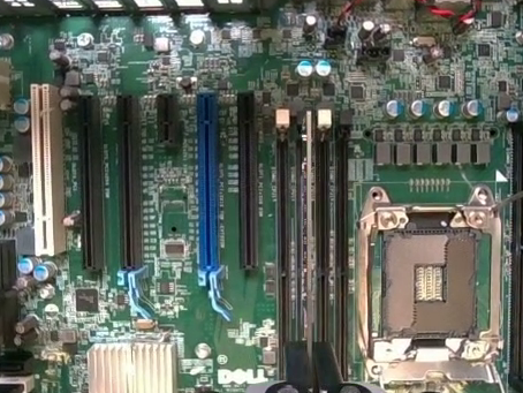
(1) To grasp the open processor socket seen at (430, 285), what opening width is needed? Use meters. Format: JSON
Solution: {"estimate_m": 0.078}
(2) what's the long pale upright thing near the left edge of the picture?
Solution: a white expansion slot
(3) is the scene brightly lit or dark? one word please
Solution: bright
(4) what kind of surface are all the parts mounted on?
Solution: they're mounted on a green computer circuit board.
